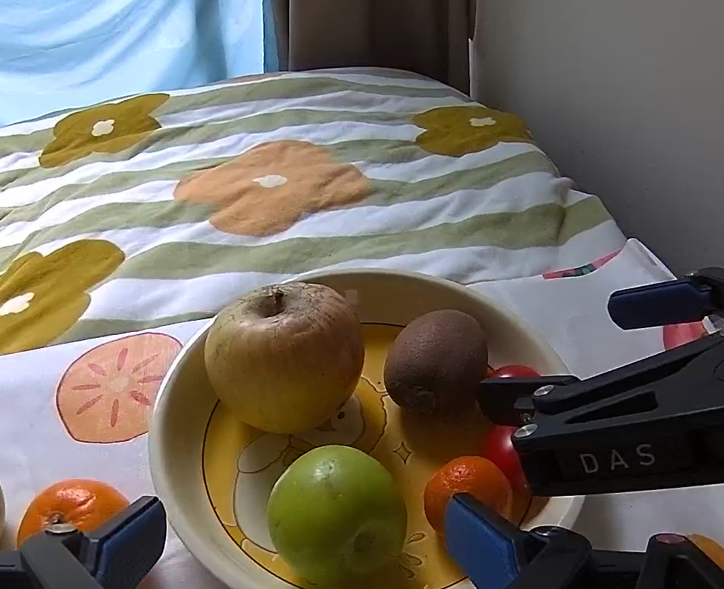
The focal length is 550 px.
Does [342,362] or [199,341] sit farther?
[199,341]

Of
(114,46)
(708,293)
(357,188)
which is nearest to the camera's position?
(708,293)

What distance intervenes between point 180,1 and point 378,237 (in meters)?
1.038

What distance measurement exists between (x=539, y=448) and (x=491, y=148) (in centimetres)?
81.7

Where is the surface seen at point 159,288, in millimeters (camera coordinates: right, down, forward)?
(-237, -11, 618)

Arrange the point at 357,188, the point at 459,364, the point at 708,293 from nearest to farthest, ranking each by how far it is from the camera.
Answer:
the point at 708,293, the point at 459,364, the point at 357,188

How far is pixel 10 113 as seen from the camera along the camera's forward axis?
4.122 ft

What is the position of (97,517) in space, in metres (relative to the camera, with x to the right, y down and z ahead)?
(-0.101, 0.083, 0.181)

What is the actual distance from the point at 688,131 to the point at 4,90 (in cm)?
158.5

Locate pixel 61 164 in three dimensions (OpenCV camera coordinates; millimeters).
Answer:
(-561, -269, 923)

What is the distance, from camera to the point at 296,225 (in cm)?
73.9

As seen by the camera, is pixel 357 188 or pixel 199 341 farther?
pixel 357 188

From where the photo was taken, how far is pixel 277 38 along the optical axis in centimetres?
135.1

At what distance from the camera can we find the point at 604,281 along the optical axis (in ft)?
1.189

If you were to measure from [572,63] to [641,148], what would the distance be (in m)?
0.243

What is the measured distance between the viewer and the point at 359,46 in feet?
4.403

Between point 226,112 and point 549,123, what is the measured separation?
0.674 m

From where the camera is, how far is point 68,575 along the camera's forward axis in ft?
0.240

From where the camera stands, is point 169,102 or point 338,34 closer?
point 169,102

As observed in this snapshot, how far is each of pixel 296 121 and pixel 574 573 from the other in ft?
3.228

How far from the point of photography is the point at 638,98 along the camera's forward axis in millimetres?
840

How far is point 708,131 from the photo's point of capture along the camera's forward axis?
0.706m

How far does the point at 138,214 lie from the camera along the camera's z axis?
750mm
